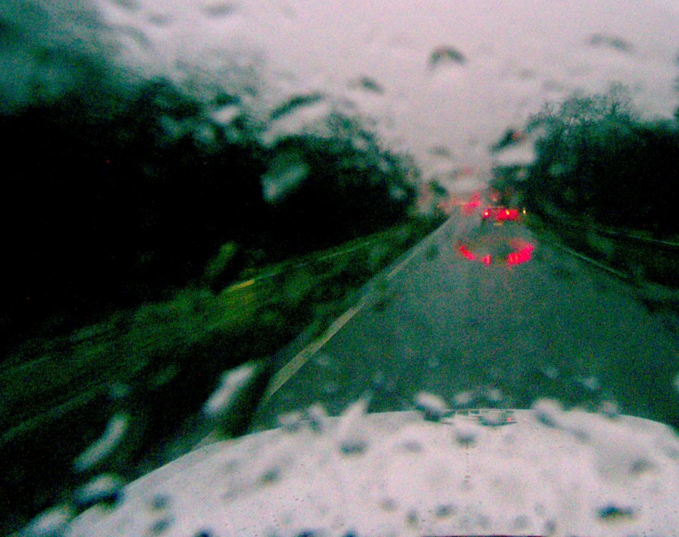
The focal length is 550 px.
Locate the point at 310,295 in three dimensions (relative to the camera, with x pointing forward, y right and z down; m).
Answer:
(10.01, -0.44, 0.44)

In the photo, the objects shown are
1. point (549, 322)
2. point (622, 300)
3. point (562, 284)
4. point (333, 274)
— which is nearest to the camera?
point (549, 322)

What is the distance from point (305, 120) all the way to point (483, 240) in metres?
11.4

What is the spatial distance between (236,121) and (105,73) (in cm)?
1009

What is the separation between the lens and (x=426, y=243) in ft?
72.0

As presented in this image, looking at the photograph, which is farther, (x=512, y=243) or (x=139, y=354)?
(x=512, y=243)

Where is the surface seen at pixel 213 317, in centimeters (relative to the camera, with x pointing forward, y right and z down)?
(845, -169, 64)

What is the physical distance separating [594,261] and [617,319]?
7708 millimetres

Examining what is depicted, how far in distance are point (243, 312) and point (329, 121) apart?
30407mm

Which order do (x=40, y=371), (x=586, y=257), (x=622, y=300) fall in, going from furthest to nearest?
(x=586, y=257) > (x=622, y=300) > (x=40, y=371)

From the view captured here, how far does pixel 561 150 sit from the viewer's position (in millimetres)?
61324

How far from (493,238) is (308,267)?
16.4 m

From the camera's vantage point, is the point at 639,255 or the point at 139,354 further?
the point at 639,255

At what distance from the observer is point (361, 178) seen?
40.7m

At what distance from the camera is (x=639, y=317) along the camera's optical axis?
6722mm

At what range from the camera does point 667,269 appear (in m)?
10.4

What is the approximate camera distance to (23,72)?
1359cm

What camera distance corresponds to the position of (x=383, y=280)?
11575 mm

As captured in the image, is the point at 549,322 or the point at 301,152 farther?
the point at 301,152

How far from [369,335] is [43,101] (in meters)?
12.4

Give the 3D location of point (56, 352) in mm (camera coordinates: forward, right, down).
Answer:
(7000, -2978, 846)

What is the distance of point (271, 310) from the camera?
336 inches

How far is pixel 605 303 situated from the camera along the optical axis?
785 centimetres
